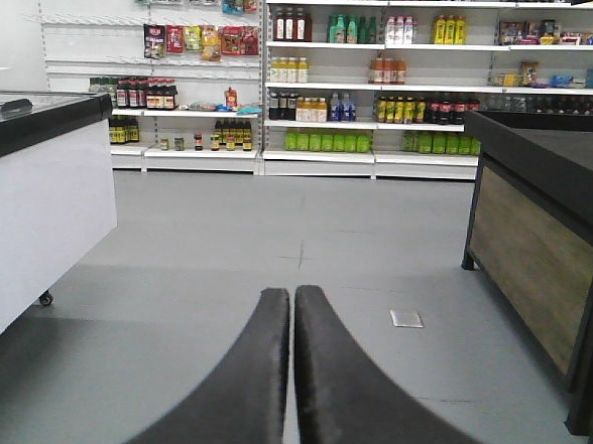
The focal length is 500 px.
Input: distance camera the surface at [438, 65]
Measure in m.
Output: The surface at [438, 65] sits about 3.934 m away.
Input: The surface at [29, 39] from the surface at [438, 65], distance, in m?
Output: I'd say 3.292 m.
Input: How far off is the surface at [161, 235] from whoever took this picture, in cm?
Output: Maybe 270.5 cm.
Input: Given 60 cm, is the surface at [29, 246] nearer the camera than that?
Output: no
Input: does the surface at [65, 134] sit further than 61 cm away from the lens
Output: yes
